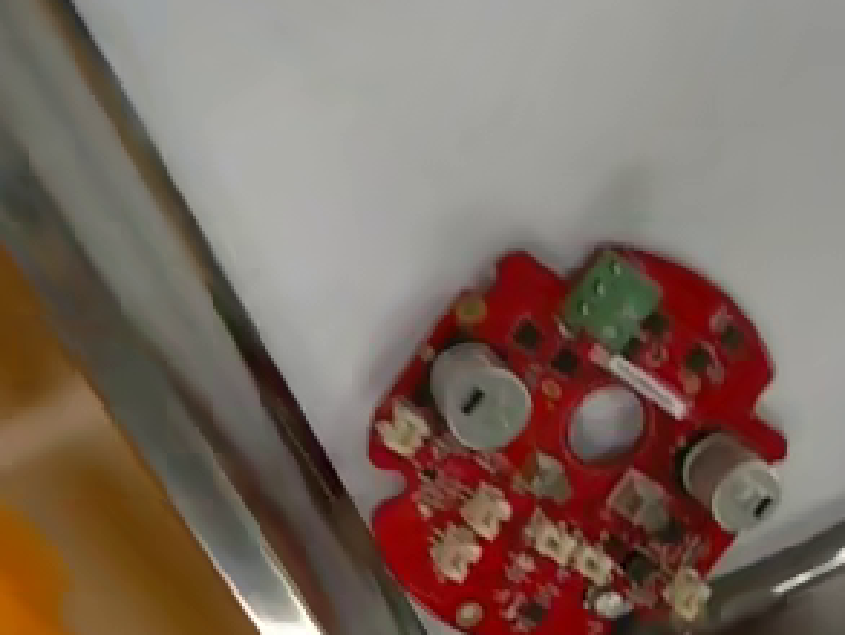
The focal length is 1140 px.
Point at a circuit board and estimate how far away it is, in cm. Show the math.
Position in the image: (546, 460)
Edges: (462, 631), (694, 273)
Size in the image = √((694 − 462)² + (631 − 273)²) = 427 px
Actual size ≈ 9.2 cm
Depth = focal length × actual size / size in the image = 1140 × 9.2 / 427 = 24.6 cm
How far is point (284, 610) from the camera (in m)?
0.218
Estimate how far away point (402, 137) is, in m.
0.212
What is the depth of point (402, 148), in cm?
21.3
